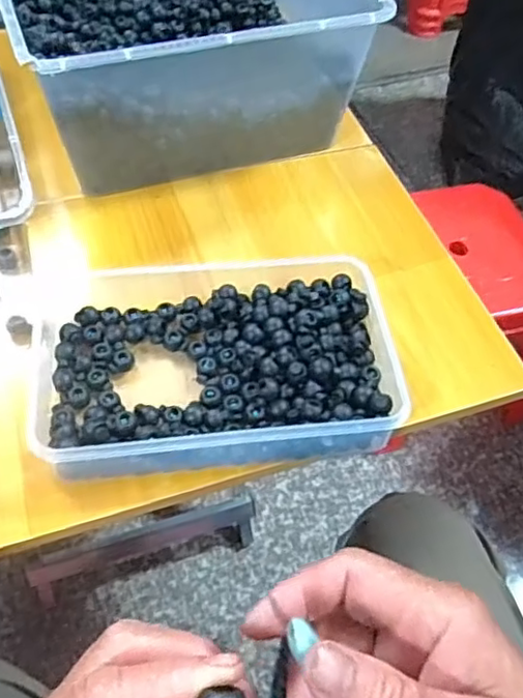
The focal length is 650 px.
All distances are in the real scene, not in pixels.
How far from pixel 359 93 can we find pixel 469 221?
0.830m

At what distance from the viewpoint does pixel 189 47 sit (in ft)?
1.566

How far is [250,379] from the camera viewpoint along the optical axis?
455mm

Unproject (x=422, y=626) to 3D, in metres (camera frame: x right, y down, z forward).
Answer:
(0.054, 0.093, 0.222)

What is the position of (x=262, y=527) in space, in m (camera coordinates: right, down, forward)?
(0.002, 0.250, 0.924)

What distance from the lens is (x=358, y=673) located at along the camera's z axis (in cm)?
20.6

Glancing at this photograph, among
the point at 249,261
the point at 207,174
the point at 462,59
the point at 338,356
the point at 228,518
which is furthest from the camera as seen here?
the point at 462,59

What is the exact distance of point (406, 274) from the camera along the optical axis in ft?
1.769

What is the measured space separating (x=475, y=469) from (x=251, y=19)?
702 millimetres

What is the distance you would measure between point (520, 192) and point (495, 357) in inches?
37.56

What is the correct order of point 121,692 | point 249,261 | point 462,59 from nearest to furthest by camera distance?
point 121,692, point 249,261, point 462,59

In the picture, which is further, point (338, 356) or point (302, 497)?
point (302, 497)

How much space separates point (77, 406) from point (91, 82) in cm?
25.1

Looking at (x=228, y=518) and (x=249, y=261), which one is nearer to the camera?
(x=249, y=261)

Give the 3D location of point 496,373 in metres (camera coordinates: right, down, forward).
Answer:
(0.176, 0.018, 0.486)

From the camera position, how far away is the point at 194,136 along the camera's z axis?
1.821 ft

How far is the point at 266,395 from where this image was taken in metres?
0.444

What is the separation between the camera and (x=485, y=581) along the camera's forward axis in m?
0.469

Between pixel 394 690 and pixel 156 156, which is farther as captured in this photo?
pixel 156 156

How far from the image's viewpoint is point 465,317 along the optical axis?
0.519 metres

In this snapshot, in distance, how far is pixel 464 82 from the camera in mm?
1321

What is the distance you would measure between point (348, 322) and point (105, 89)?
0.862 feet

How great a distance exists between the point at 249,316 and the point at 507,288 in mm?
544
